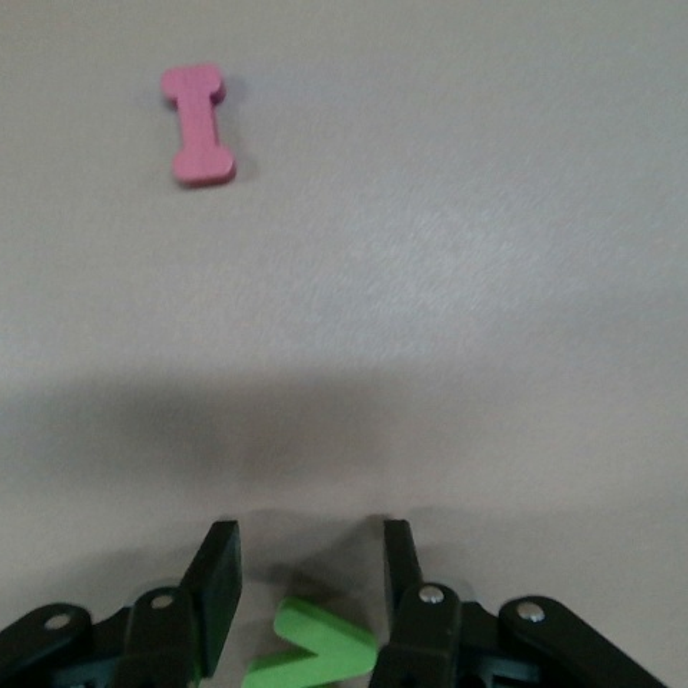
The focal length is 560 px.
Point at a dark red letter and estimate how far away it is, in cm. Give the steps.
Position in the image: (199, 125)
Edges: (189, 66), (206, 186)
Apparent size = √((206 − 189)² + (186 − 66)²) = 121 px
Actual size ≈ 3.2 cm
Depth = focal length × actual size / apparent size = 560 × 3.2 / 121 = 14.8 cm
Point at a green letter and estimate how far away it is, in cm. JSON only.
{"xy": [314, 648], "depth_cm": 15.4}
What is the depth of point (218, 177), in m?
0.151
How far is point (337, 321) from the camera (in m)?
0.157
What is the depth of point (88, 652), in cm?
10.5
